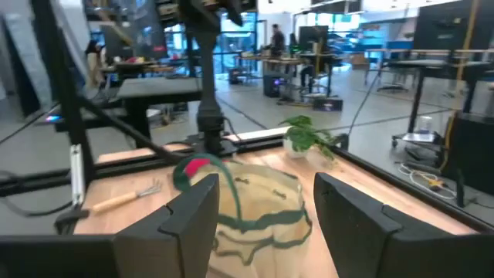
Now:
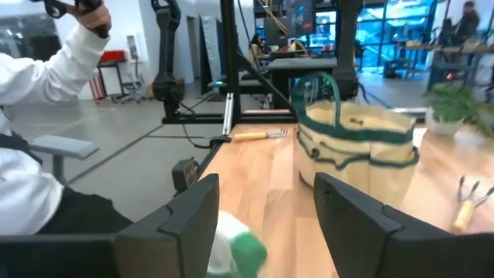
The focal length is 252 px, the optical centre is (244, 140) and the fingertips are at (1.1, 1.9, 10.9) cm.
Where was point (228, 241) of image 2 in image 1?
out of view
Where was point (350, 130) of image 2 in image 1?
[252, 221]
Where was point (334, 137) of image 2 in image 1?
[235, 228]
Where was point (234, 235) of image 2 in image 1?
out of view
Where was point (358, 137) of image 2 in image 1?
[261, 226]
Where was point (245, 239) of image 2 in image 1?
out of view
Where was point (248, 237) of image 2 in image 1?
out of view
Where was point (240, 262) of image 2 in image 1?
out of view
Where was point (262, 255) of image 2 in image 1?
out of view
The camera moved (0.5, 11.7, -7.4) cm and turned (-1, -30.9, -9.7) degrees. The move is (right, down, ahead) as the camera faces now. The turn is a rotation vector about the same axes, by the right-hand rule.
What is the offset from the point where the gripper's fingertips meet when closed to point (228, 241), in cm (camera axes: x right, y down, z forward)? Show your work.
Same point in image 1: out of view, so can't triangulate
Estimated depth ≈ 13.5 cm
Right of the camera = (x - centre x) · depth / focal length = (228 - 244) · 13.5 / 252 = -0.9 cm
Down from the camera = (y - centre y) · depth / focal length = (241 - 140) · 13.5 / 252 = 5.4 cm
Offset = (right, down, depth) - fingertips = (-0.9, 5.4, 13.5) - (1.1, 1.9, 10.9) = (-2.0, 3.5, 2.6) cm
Would closing now pinch that exact spot? no
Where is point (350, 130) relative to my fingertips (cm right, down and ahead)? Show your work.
Same point in image 1: (252, 221)
Lens distortion: small
Without the rotation = (252, 221) rotated by (1, 30.9, 9.7) degrees = (387, 242)
Shift in y = 242 - 130 = 112 px
Pixels from centre = 242 - 140 = 102 px
Depth = (focal length · move down - pixels from centre · move ahead) / shift = (252 · 11.7 - 102 · (-7.4)) / 112 = (2948.4 - (-754.8)) / 112 = 3703.2 / 112 = 33.1 cm
Right of the camera = (x - centre x) · depth / focal length = (350 - 244) · 33.1 / 252 = 13.9 cm
Down from the camera = (y - centre y) · depth / focal length = (130 - 140) · 33.1 / 252 = -1.3 cm
Offset = (right, down, depth) - fingertips = (13.9, -1.3, 33.1) - (1.1, 1.9, 10.9) = (12.8, -3.2, 22.2) cm
Would closing now pinch that exact spot? no
